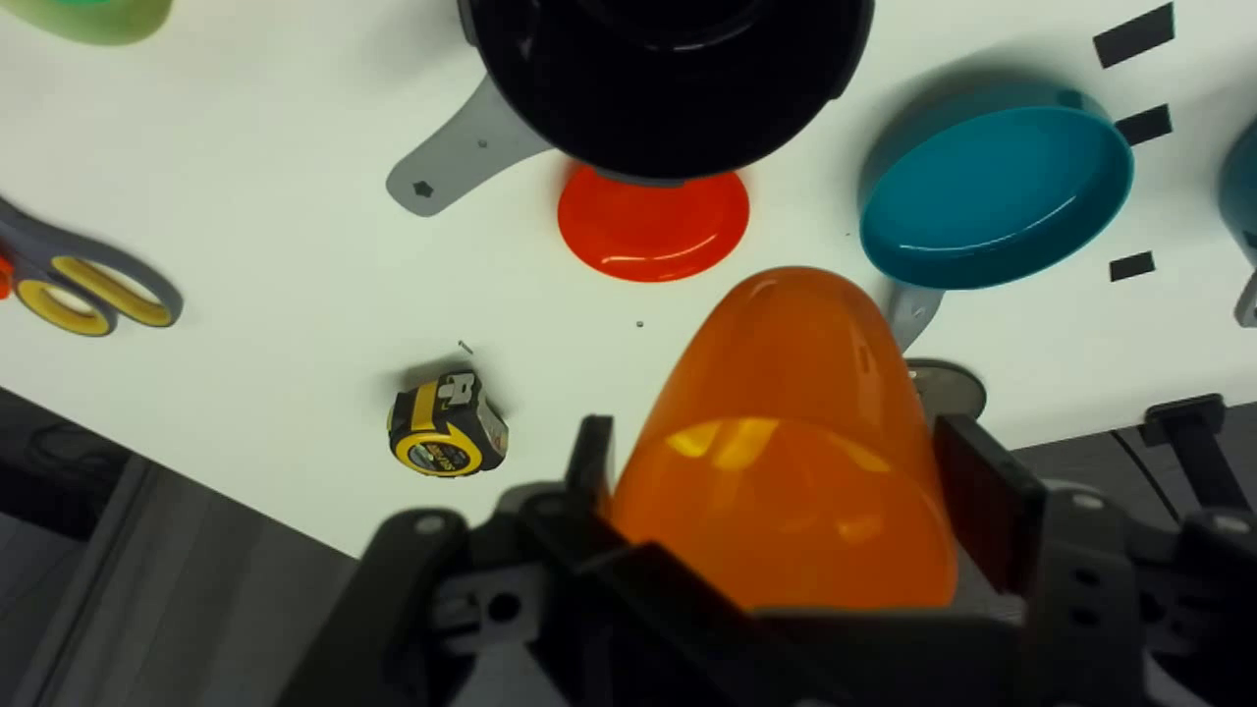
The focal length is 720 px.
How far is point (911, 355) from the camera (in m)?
0.475
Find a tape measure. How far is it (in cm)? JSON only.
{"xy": [447, 430], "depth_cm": 47.2}
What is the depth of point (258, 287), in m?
0.436
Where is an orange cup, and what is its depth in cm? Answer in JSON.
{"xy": [779, 479], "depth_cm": 19.1}
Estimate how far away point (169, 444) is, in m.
0.596
